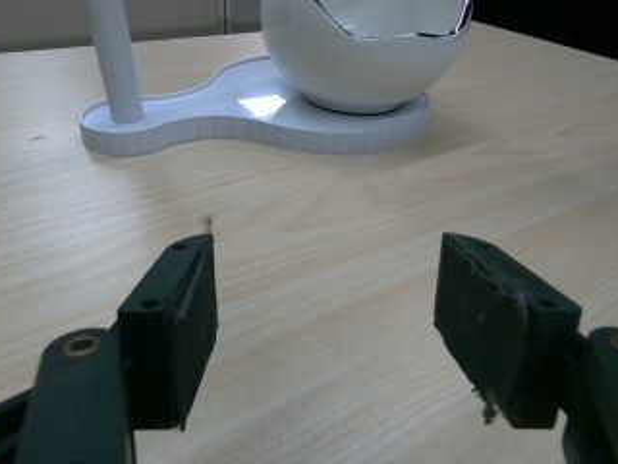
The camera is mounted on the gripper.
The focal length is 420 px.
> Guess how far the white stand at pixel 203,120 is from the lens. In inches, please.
Maybe 10.5 inches.
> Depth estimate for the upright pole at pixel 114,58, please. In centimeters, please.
Estimated at 23.4 centimeters.
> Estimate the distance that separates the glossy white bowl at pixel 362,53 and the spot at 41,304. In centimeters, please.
roughly 19.8 centimeters
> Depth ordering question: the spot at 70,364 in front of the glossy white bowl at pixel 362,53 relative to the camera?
Yes.
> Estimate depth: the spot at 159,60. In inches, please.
Depth: 15.8 inches.
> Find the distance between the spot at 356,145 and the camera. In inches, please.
Somewhere near 10.5 inches.
